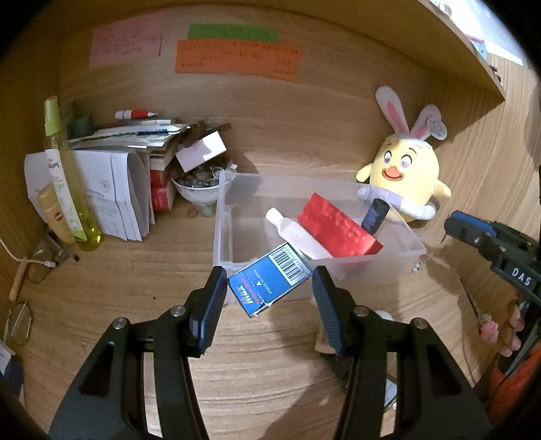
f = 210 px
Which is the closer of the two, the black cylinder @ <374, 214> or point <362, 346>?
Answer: point <362, 346>
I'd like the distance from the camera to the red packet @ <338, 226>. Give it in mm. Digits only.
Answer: 278
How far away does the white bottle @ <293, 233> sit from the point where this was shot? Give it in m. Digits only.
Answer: 0.293
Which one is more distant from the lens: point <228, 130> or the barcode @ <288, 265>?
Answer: point <228, 130>
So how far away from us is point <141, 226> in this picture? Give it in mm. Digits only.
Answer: 250
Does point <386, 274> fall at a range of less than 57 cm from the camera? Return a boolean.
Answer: True
